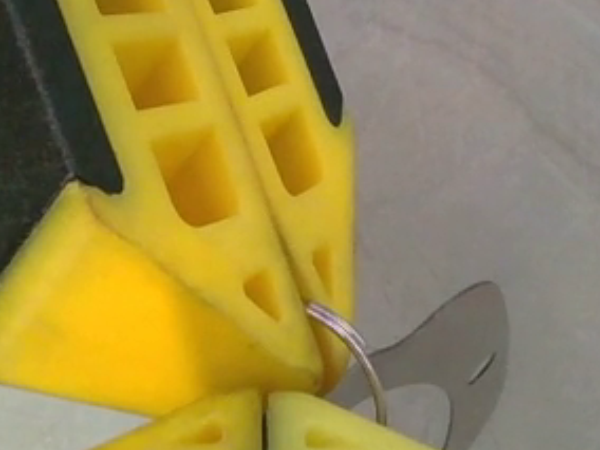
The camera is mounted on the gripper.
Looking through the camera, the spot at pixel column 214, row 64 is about ninety-five millimetres away.
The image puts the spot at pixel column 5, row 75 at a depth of seventy-seven millimetres.
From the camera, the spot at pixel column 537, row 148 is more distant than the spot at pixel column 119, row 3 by three hundred ten millimetres.
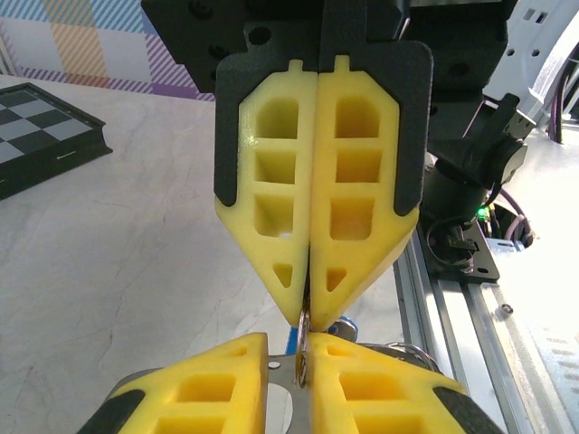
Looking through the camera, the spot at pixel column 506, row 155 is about three hundred nine millimetres away.
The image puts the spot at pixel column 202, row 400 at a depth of seventy-four millimetres.
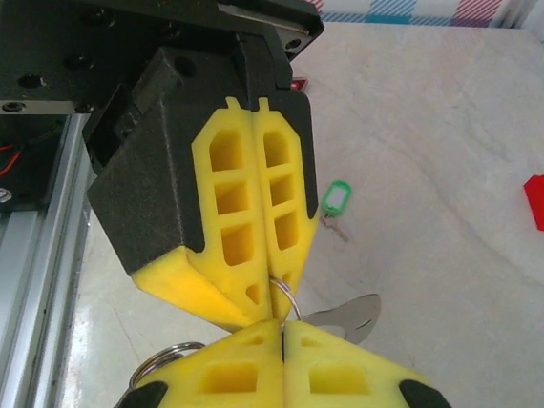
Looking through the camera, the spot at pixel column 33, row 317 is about two hundred eighty-one millimetres away.
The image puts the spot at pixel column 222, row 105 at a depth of ninety-two millimetres.
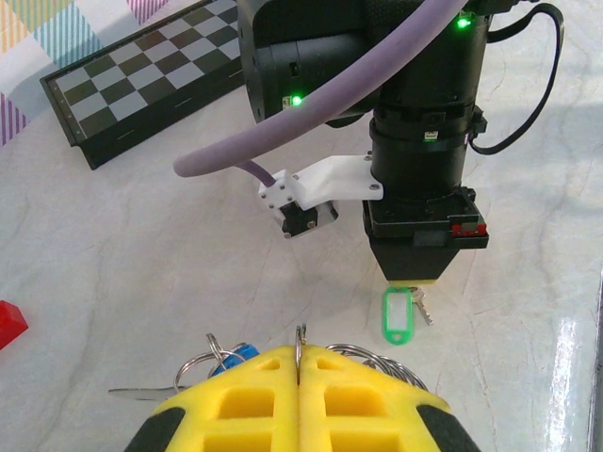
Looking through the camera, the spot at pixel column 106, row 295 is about three hundred fifty-one millimetres away.
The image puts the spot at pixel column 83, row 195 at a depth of four hundred thirty-one millimetres.
